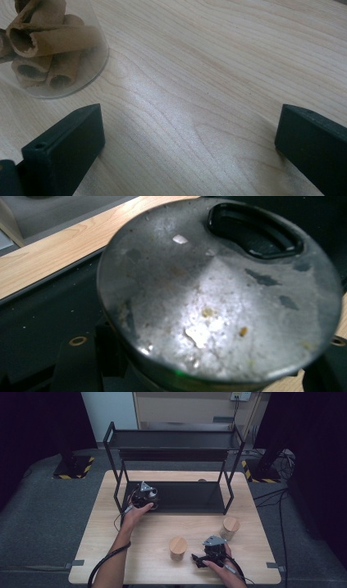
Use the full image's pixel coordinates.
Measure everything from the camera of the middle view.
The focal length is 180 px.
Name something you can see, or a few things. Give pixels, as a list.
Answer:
- scuffed silver lid (221, 297)

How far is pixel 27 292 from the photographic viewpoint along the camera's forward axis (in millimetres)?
162

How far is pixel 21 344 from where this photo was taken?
14.0 centimetres

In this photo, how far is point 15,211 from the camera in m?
1.41

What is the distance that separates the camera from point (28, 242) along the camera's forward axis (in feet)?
3.86

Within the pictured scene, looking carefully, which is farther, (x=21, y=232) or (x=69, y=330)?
(x=21, y=232)

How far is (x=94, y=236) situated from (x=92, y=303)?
0.11 m

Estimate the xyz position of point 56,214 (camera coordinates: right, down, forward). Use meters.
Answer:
(-0.906, -0.622, 1.368)

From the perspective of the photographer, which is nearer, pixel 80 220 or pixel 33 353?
pixel 33 353

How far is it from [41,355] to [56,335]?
0.02 metres

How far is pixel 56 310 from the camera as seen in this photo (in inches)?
6.14

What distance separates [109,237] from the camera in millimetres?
226

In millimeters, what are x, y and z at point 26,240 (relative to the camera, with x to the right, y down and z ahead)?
(-1004, -366, 1197)

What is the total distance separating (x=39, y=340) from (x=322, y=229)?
0.32 m

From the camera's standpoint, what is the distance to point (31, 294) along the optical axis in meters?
0.16

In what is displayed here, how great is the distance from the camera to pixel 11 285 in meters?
0.19

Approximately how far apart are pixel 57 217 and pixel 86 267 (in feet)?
5.00

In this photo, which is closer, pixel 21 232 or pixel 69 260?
pixel 69 260
